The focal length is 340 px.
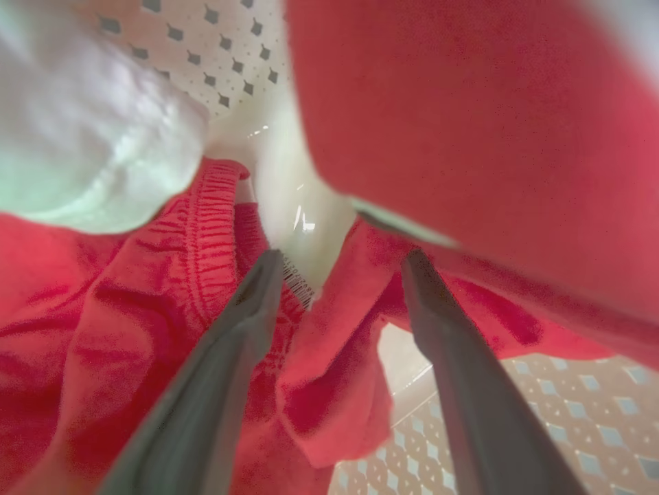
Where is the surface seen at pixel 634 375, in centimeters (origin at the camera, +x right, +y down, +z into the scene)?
(12.0, 5.1, 12.4)

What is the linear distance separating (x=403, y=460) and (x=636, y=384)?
11.8 centimetres

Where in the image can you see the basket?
(220, 42)

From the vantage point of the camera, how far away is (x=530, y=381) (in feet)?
0.55

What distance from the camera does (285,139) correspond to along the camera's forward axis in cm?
18.7

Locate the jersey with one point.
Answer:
(495, 137)

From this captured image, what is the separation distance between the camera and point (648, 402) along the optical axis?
0.385 feet

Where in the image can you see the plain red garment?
(84, 329)

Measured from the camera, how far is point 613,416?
0.13 meters

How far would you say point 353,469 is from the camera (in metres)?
0.20

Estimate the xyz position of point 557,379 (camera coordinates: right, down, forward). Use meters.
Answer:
(0.108, 0.063, 0.154)

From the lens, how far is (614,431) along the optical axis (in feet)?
0.41

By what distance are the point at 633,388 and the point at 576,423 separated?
0.092ft

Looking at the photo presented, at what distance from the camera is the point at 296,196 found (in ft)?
0.63

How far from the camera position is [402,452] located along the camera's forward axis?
18.9 cm
